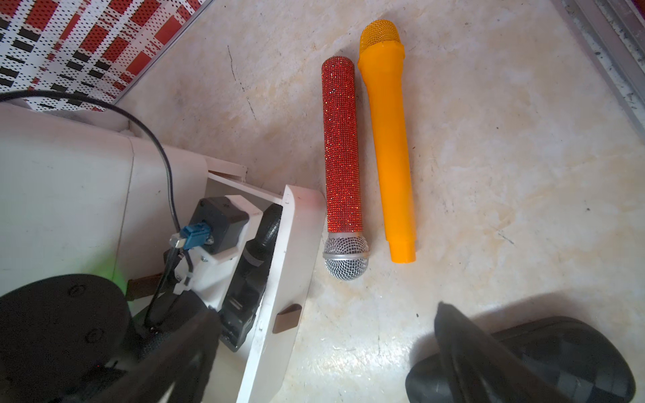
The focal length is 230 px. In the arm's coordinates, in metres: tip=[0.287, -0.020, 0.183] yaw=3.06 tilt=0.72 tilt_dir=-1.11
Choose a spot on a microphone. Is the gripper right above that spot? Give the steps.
Microphone: pixel (346, 254)
Going straight down, the gripper lands at: (390, 267)
Error right in the image ≈ -0.035 m
Error up in the image ≈ 0.016 m
Image right, in the arm's axes = (cos(yaw), sin(yaw)) = (cos(3.06), sin(3.06)) = (-0.997, 0.082)
Image up, in the arm's axes = (-sin(yaw), cos(yaw)) = (-0.082, -0.997)
Move = error right × image right + error up × image up = -0.035 × (-0.997, 0.082) + 0.016 × (-0.082, -0.997) = (0.034, -0.019) m
Target = tip + move = (0.287, -0.020) + (0.034, -0.019) = (0.321, -0.039) m
Length of the move = √(0.034² + (-0.019)²) = 0.039 m
Lined up (within 0.02 m)? 0.039 ≥ 0.02, so no
